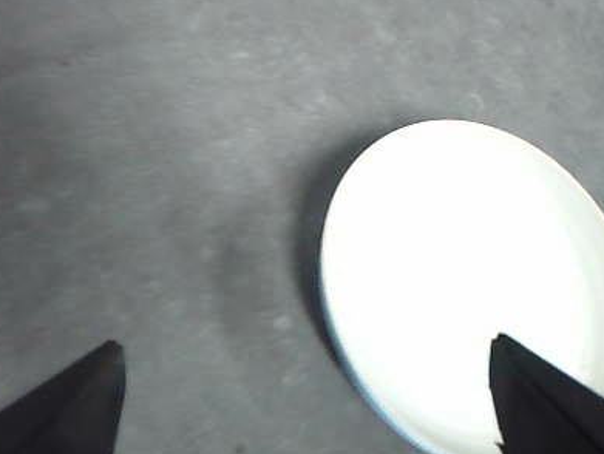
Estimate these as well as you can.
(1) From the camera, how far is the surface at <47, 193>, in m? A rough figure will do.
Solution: 0.38m
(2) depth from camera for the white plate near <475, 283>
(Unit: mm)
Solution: 424mm
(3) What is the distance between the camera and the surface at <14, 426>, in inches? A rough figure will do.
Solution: 4in
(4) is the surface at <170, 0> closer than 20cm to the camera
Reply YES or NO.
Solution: NO
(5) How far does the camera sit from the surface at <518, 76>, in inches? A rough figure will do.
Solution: 19in
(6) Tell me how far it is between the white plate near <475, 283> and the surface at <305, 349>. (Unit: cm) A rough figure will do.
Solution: 11cm
